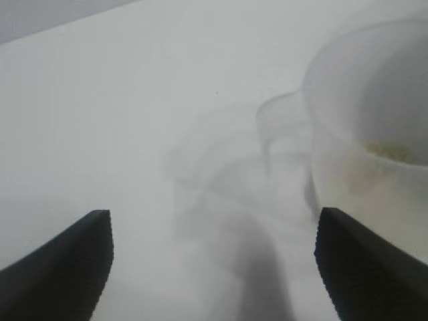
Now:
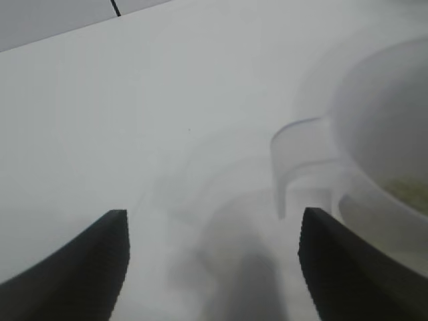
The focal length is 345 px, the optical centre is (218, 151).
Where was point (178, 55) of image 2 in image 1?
[203, 25]
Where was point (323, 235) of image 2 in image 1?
on the gripper
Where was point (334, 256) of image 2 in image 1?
on the gripper
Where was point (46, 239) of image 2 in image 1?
[96, 181]
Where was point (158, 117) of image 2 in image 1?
[187, 80]
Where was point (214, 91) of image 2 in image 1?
[237, 56]
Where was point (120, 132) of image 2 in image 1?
[153, 94]
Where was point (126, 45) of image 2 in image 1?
[153, 18]
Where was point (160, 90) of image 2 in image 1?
[187, 57]
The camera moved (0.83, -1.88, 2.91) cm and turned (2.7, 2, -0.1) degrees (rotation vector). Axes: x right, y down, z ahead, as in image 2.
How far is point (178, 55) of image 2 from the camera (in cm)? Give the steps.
Match in image 1: (203, 25)
Lens distortion: small
Corrected for the turn = (203, 25) rotated by (-2.7, -2, 0.1) degrees = (191, 43)
Shift in x = 191 - 178 = 13 px
Pixels from centre = 191 - 218 = -27 px
Depth = (focal length * move right - pixels from centre * move ahead) / shift = (345 * 0.83 - (-27) * 2.91) / 13 = (286.35 - (-78.57)) / 13 = 364.92 / 13 = 28.1 cm
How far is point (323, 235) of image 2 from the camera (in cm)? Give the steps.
Match in image 1: it moves with the camera, so can't triangulate
Depth ~ 10.1 cm
